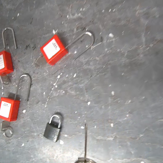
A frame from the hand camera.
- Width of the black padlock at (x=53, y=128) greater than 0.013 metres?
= Yep.
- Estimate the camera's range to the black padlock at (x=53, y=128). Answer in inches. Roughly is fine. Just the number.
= 11
